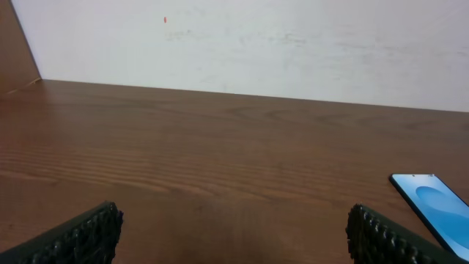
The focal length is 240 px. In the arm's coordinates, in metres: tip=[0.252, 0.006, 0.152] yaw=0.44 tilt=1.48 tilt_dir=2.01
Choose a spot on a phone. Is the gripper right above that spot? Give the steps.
Phone: pixel (440, 208)
Spot straight below the gripper: below the image
Gap right in the image ≈ 0.279 m
Gap up in the image ≈ 0.152 m
Image right, in the arm's axes = (cos(yaw), sin(yaw)) = (cos(0.44), sin(0.44)) = (0.905, 0.426)
Image up, in the arm's axes = (-sin(yaw), cos(yaw)) = (-0.426, 0.905)
Move = gap right × image right + gap up × image up = 0.279 × (0.905, 0.426) + 0.152 × (-0.426, 0.905) = (0.188, 0.256) m
New position = tip + move = (0.252, 0.006) + (0.188, 0.256) = (0.440, 0.262) m
Length of the move = √(0.188² + 0.256²) = 0.318 m
Lined up (within 0.02 m)? 0.318 ≥ 0.02, so no
